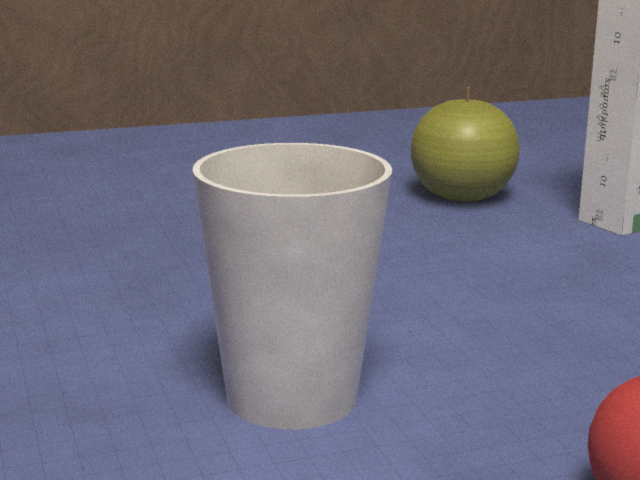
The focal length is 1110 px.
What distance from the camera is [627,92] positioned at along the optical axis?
2.399 feet

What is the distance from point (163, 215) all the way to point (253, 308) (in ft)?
1.076

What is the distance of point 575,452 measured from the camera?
0.484 m

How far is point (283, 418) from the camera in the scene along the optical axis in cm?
49.8

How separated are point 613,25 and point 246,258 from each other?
0.377m

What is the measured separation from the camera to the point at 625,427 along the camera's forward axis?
0.414 meters

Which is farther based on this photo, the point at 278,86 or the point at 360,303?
the point at 278,86

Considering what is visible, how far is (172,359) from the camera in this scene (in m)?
0.568

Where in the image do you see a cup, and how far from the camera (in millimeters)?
[292,274], 466 millimeters

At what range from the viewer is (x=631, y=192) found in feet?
2.461

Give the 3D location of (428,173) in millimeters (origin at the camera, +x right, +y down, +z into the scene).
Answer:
(79, -48, 806)

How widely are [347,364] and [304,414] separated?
0.030 metres

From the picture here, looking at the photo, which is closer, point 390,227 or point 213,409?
point 213,409

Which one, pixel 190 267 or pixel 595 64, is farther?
pixel 595 64

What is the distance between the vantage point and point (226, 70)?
1053mm

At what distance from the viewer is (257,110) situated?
1076 mm

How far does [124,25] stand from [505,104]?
0.401m

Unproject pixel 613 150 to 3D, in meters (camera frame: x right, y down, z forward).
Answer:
(0.198, -0.061, 0.750)
